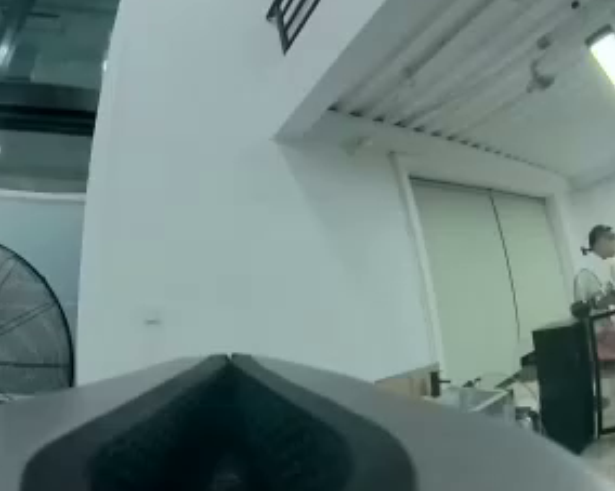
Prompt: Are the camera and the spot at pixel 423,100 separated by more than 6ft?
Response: yes

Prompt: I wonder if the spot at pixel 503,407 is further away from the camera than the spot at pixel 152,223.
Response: yes

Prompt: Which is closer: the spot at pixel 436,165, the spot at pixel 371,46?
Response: the spot at pixel 371,46

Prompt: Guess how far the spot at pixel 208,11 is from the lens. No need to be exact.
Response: 7ft

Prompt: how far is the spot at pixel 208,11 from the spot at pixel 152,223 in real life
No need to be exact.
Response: 6ft

